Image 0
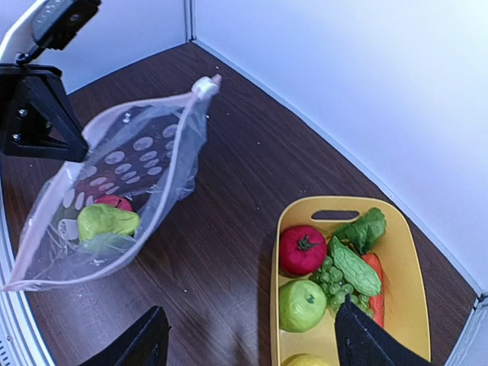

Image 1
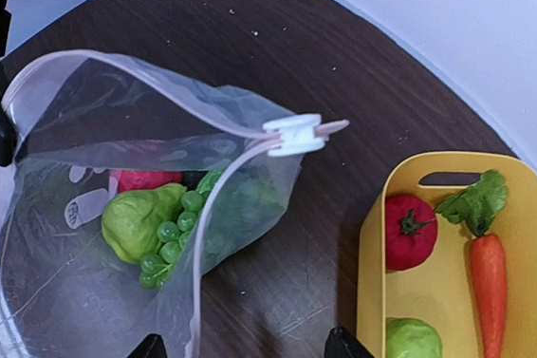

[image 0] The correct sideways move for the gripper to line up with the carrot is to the right.
